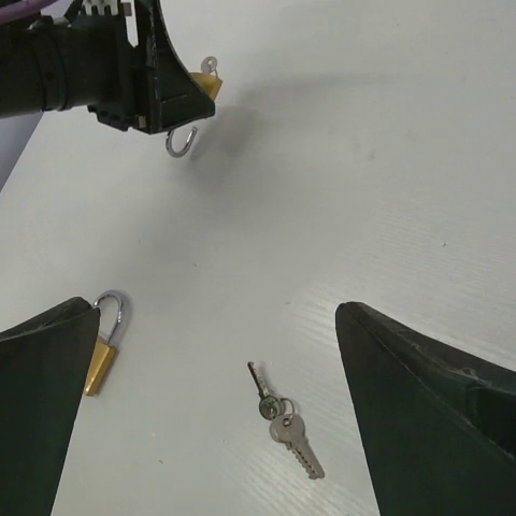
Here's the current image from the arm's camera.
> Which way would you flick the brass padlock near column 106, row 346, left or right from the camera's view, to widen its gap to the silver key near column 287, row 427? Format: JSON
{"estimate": "left"}
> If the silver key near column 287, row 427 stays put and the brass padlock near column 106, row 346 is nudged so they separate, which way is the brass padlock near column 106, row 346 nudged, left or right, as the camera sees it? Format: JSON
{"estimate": "left"}
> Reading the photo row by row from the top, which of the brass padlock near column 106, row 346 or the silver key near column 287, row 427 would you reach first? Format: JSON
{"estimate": "the brass padlock"}
